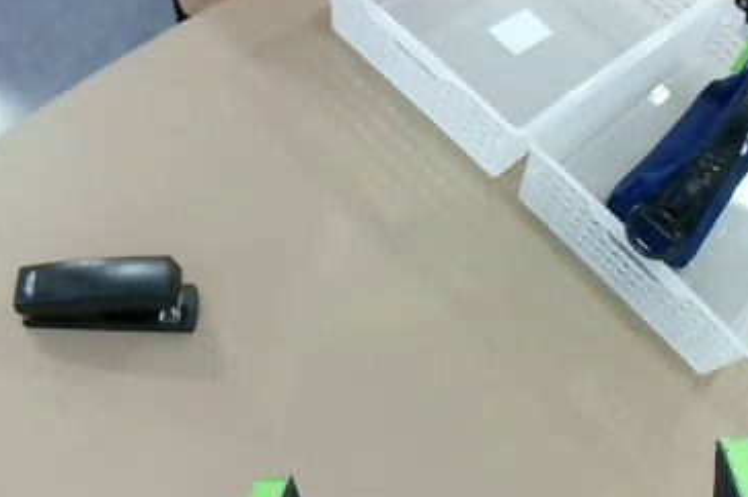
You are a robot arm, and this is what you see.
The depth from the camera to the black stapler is 417 millimetres.
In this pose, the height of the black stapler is 55 millimetres.
